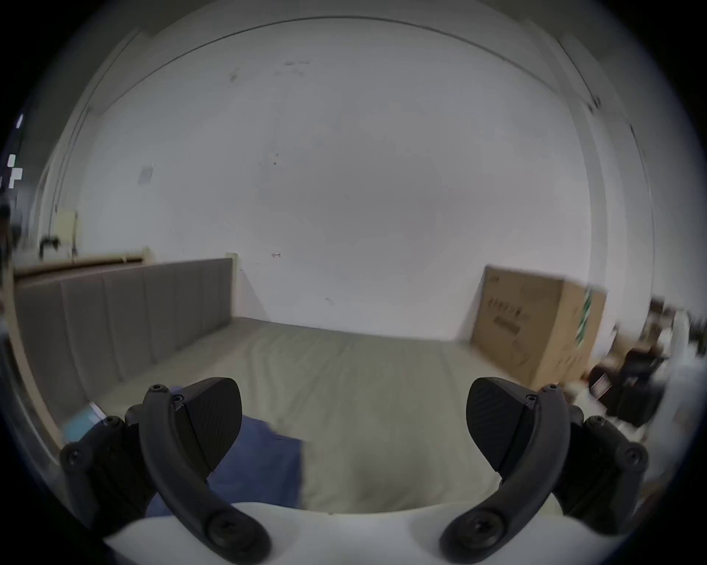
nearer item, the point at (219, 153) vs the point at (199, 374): The point at (199, 374).
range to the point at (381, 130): 1021 mm.
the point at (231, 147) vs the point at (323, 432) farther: The point at (231, 147).
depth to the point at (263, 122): 1007 mm.
